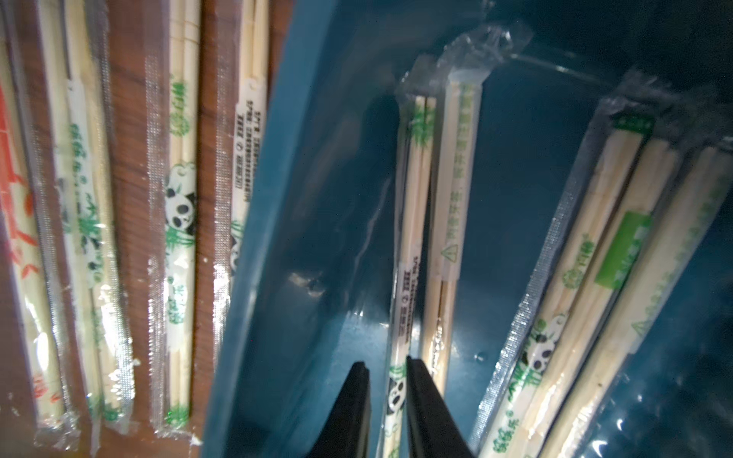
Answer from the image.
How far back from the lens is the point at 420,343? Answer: 4.5 in
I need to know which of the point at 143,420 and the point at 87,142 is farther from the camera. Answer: the point at 143,420
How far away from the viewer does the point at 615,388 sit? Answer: 4.5 in
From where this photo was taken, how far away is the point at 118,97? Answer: 4.5 in
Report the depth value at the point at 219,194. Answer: 4.6 in
